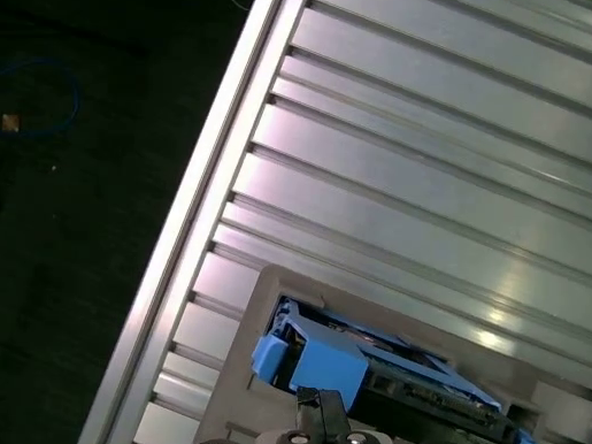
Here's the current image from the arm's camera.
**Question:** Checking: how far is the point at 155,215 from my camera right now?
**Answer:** 114.6 cm

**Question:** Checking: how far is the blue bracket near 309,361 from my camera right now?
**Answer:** 17.9 cm

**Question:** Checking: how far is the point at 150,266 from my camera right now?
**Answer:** 33.5 cm

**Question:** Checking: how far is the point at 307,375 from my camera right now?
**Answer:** 17.8 cm

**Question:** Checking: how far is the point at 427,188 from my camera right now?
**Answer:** 34.0 cm

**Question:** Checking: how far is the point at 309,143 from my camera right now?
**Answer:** 34.2 cm

